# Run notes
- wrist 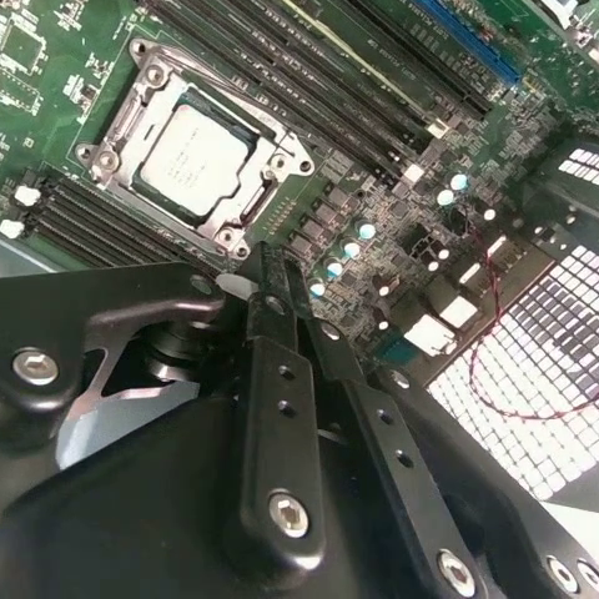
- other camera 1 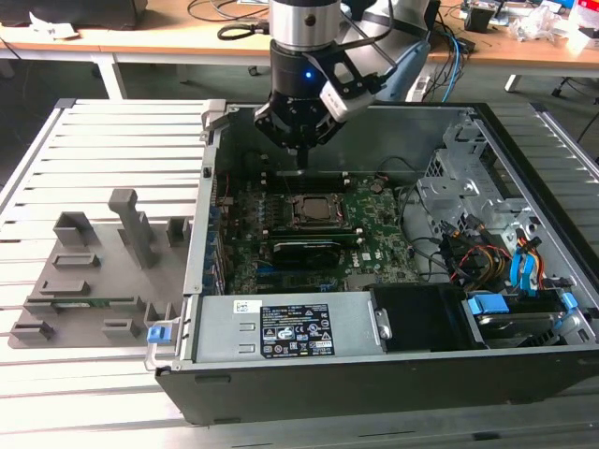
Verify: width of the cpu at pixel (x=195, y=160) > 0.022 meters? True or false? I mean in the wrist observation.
True
